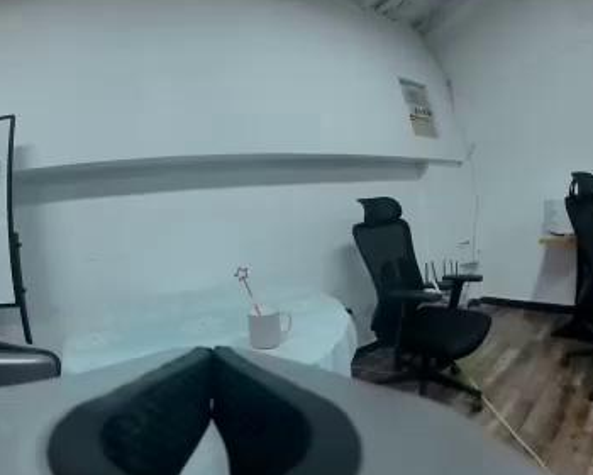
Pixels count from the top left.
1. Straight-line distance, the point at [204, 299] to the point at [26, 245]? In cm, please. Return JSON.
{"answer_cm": 101.9}
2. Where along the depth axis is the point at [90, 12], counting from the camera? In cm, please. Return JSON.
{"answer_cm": 86.9}
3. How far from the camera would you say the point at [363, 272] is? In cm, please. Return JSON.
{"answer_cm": 199.1}
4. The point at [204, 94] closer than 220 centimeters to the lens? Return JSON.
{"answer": true}
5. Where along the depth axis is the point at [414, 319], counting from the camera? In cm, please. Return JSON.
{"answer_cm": 139.5}
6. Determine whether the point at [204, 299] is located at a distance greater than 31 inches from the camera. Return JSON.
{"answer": true}
